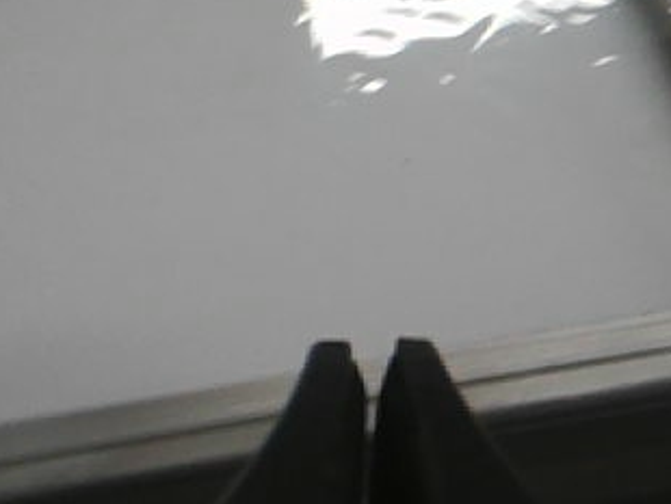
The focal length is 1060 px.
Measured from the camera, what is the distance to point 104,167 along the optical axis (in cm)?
28.5

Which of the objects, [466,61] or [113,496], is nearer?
[113,496]

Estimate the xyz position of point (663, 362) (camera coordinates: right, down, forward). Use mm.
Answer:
(82, 27, 271)

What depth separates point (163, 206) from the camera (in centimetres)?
28.3

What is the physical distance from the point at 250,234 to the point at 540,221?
76 millimetres

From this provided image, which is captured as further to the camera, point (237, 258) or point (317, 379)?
point (237, 258)

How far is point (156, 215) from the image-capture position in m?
0.283

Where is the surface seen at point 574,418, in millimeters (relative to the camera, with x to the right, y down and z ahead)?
(59, 41, 269)

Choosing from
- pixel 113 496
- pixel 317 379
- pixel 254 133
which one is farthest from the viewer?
pixel 254 133

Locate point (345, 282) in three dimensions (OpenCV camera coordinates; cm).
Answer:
(0.3, 0.8, 27.9)

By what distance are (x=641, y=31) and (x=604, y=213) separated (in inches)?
2.13

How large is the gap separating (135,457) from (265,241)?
0.200 feet

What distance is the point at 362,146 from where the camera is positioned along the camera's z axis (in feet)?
0.937

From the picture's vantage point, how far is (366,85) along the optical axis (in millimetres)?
289

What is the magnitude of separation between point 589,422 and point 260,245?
0.094m

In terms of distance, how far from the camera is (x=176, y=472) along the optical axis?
26.6 cm

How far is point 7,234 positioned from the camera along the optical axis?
28.2 cm

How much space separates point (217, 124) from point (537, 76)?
0.089 m

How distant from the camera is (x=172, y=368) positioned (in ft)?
0.904

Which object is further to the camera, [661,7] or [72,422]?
[661,7]

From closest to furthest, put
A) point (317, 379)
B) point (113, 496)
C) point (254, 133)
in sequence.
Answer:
1. point (317, 379)
2. point (113, 496)
3. point (254, 133)

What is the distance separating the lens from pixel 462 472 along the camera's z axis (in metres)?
0.088

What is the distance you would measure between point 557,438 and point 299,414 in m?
0.189
